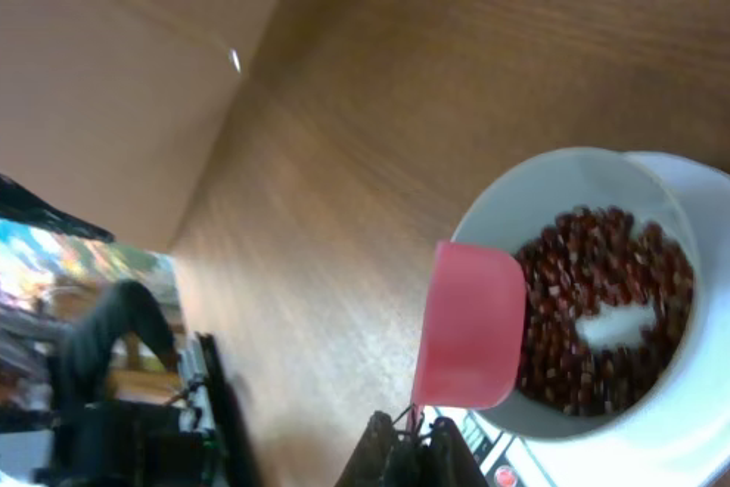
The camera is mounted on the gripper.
To line the gripper up with the bowl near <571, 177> in its own frame, it must move 0.018 m up.
The fingertips will meet the scale near <571, 484> after a gripper-frame move of 0.072 m right, 0.121 m down and 0.094 m forward.
Only counting the approach direction, the bowl is forward of the fingertip plane by 0.139 m.
Relative to the gripper, the bowl is on the right.
